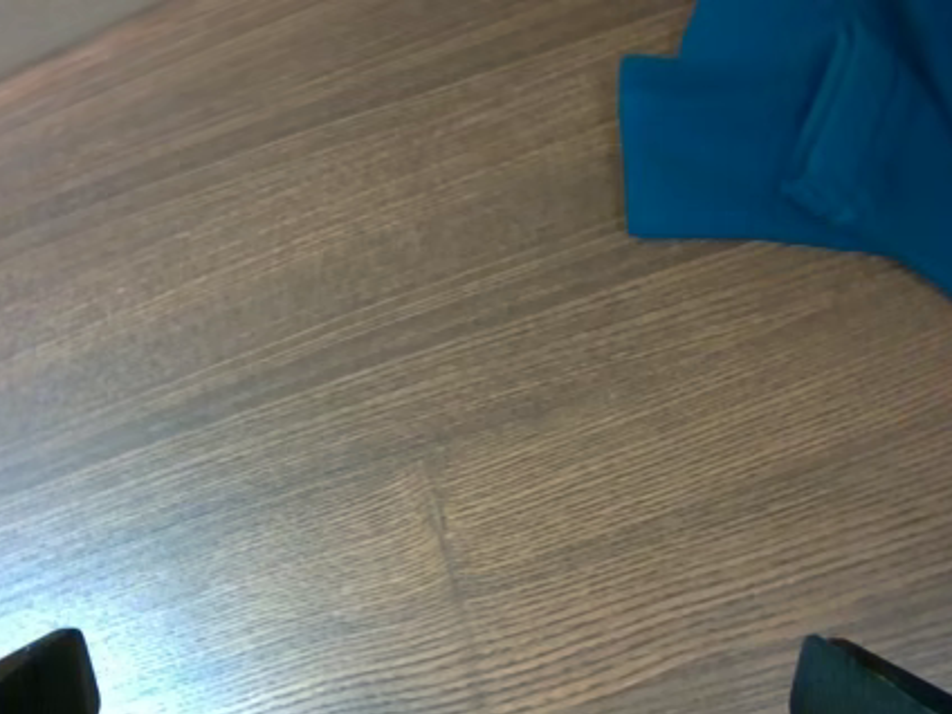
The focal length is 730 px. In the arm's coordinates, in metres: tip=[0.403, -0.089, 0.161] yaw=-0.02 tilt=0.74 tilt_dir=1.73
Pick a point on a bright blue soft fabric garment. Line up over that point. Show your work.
Bright blue soft fabric garment: pixel (948, 135)
Going straight down, the gripper lands at: (543, 644)
Offset right in the image ≈ 0.157 m
Offset up in the image ≈ 0.180 m
Image right, in the arm's axes = (cos(yaw), sin(yaw)) = (cos(-0.02), sin(-0.02)) = (1.000, -0.020)
Image up, in the arm's axes = (-sin(yaw), cos(yaw)) = (0.020, 1.000)
Move = offset right * image right + offset up * image up = 0.157 * (1.000, -0.020) + 0.180 * (0.020, 1.000) = (0.161, 0.177) m
New position = tip + move = (0.403, -0.089) + (0.161, 0.177) = (0.564, 0.088) m
Distance to move = sqrt(0.161^2 + 0.177^2) = 0.239 m
Lined up before the move (within 0.02 m)? 0.239 >= 0.02, so no
